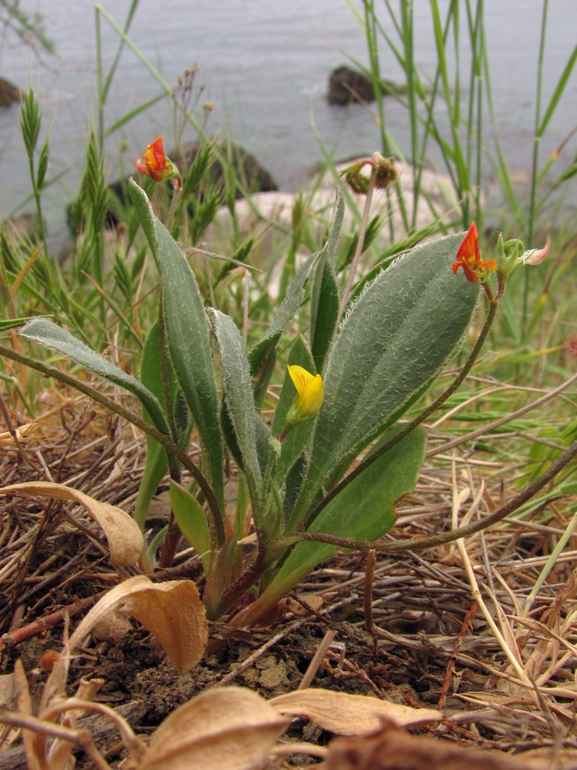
how far away is the dried brown leaf at (350, 711) from the camera in this shot
[mm] Answer in a sentence. The distance between the lens and the dried brown leaf at (350, 711) is 202 millimetres.
The dried brown leaf at (350, 711) and the fuzzy green leaf at (186, 338): distance? [mm] Answer in a sentence. The straight-line distance between the dried brown leaf at (350, 711) and the fuzzy green leaf at (186, 338) is 85 millimetres.
How far away from the viewer does the flower bud at (304, 396) sit? [mm] Answer in a sentence. The camera is separated from the flower bud at (304, 396) by 212 millimetres.
The fuzzy green leaf at (186, 338) — depth? [mm] Answer in a sentence. The depth of the fuzzy green leaf at (186, 338) is 236 millimetres.
